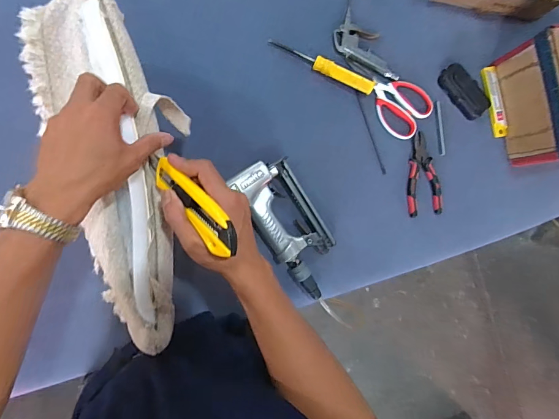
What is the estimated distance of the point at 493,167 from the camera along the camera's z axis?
658 mm

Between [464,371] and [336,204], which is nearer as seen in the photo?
[336,204]

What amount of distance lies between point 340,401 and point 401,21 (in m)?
0.643

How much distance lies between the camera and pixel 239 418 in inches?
12.11

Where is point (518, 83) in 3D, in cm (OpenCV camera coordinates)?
(42.8, -22.5, 62.2)

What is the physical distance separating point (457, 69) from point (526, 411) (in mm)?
1444

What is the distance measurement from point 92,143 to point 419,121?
55.5cm

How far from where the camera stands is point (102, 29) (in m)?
0.388

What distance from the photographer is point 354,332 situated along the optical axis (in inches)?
53.33

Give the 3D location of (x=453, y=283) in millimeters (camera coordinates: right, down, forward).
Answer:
(706, 300, 1413)

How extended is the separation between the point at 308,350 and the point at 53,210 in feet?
0.896

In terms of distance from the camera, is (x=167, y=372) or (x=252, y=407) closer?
(x=252, y=407)

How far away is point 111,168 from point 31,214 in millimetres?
74

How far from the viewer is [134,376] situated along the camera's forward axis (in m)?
0.391

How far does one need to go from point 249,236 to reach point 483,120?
54.9 centimetres

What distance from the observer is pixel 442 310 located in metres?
1.437

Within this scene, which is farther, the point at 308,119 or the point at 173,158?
the point at 308,119

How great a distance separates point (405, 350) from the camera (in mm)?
1399

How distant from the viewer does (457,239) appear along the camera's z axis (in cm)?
66.1

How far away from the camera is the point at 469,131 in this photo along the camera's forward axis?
25.78 inches

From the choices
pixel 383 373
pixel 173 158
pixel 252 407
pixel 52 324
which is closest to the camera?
pixel 252 407

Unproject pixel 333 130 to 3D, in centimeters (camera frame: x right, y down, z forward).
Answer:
(9.7, -14.3, 62.6)

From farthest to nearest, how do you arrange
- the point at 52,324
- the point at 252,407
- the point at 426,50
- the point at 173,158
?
the point at 426,50, the point at 52,324, the point at 173,158, the point at 252,407
